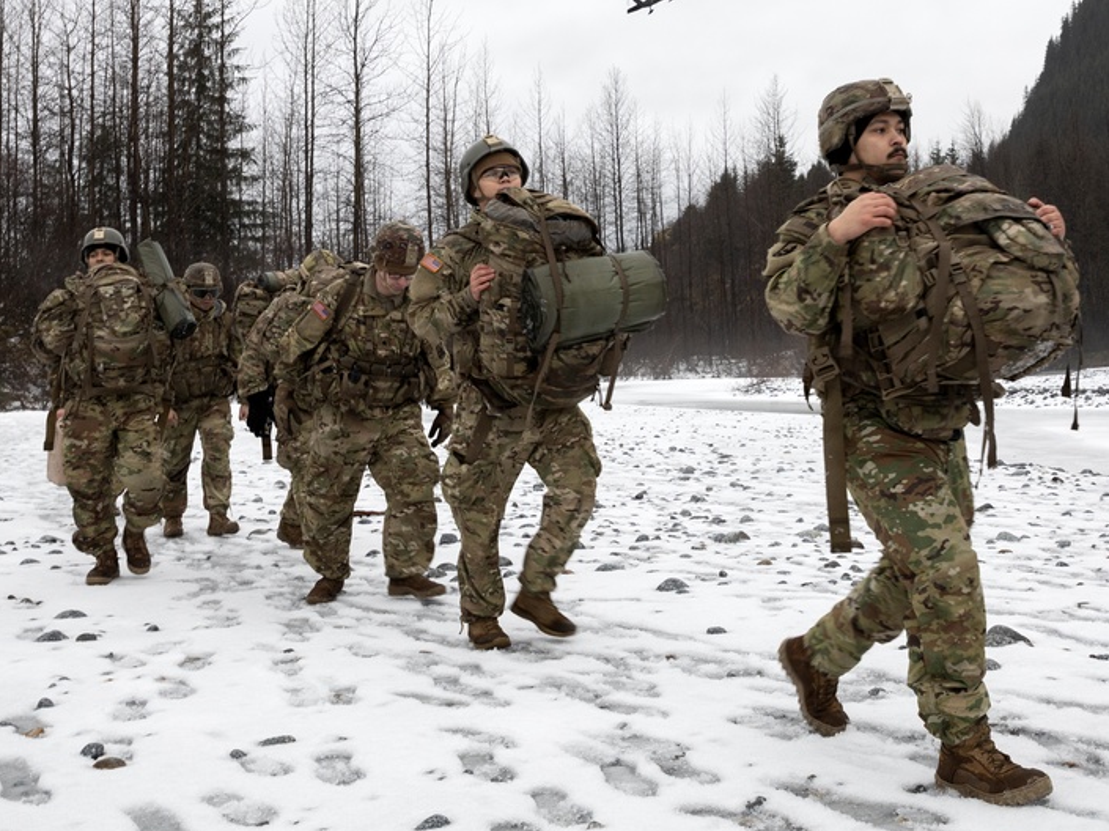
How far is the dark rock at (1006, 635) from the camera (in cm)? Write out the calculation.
Edge pixels: (985, 643), (1033, 643)
Real size ≈ 21.9 cm
Size in the image = 1033 − 985 = 48 px
Focal length ≈ 970 px
Depth = focal length × real size / size in the image = 970 × 21.9 / 48 = 442.6 cm
